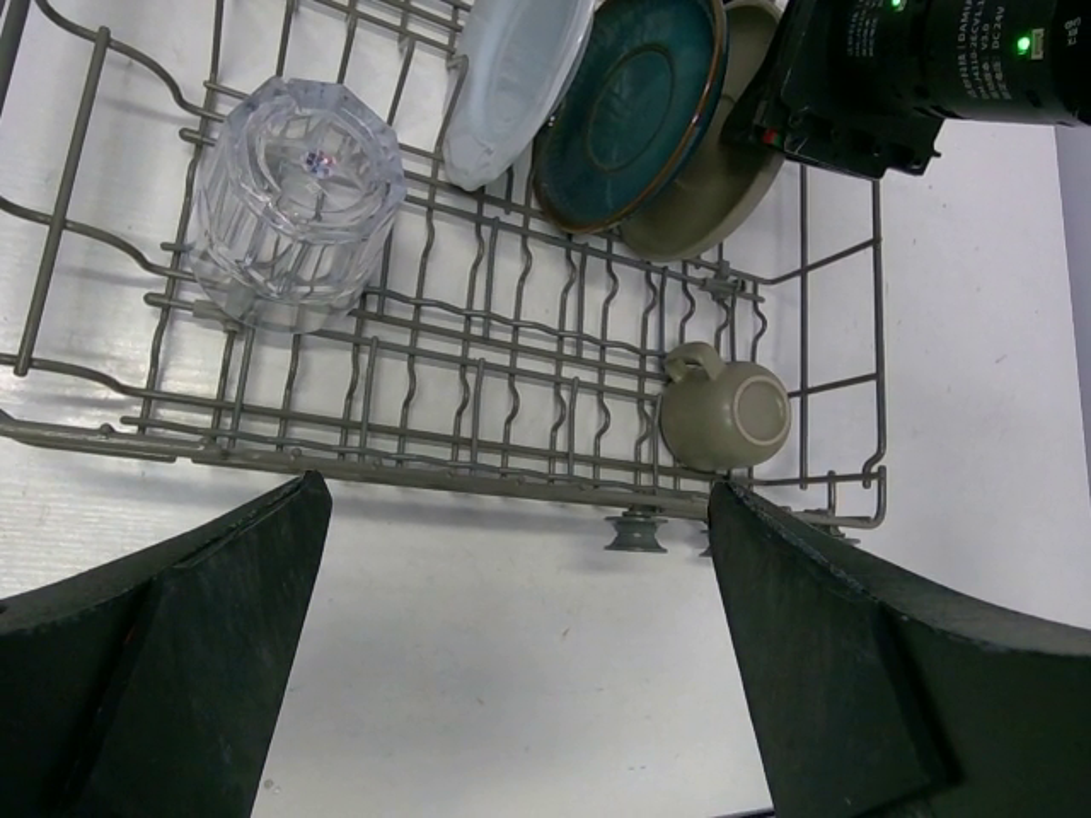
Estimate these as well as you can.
<question>How far from the camera would you say the mug at (x=725, y=413) is (meters)?</question>
<answer>Somewhere near 0.367 m.</answer>
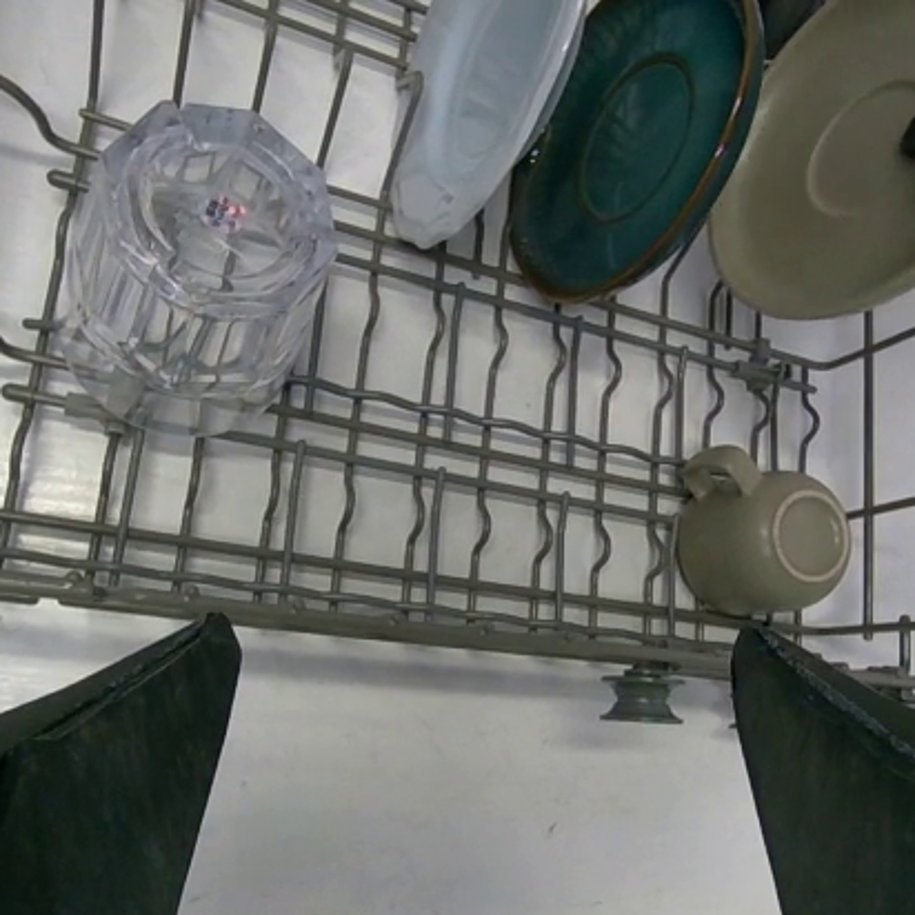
<question>How far from the camera would you say the rack at (x=458, y=483) is (meters)?</question>
<answer>Somewhere near 0.368 m.</answer>
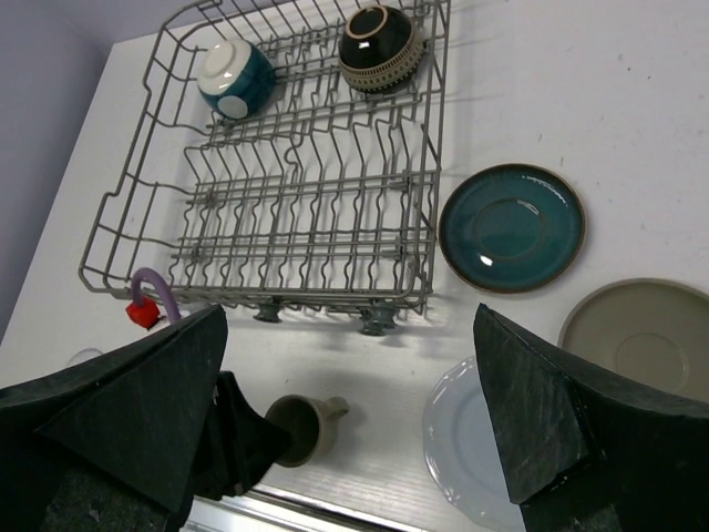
<question>How far from the camera would you say the rack at (x=299, y=205) is (meters)?</question>
<answer>Somewhere near 0.559 m.</answer>
